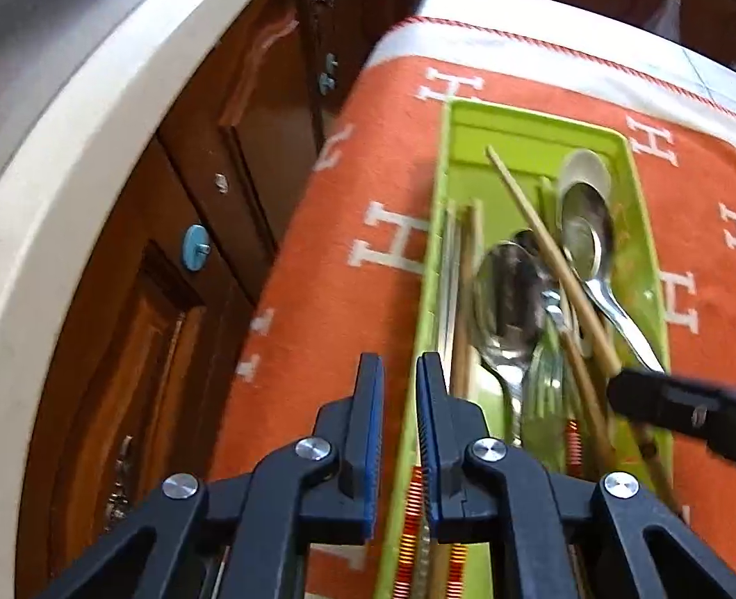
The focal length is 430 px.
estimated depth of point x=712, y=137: 28.2 cm.
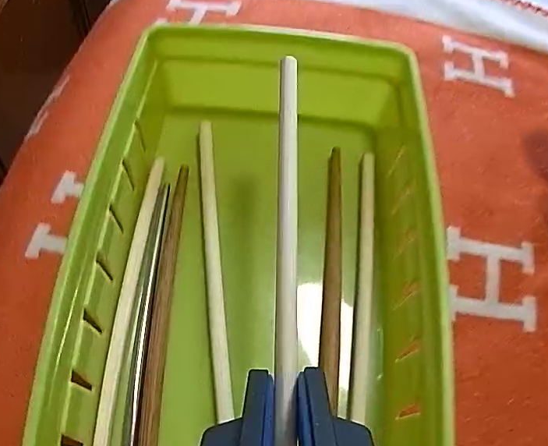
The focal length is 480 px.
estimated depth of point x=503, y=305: 18.7 cm.
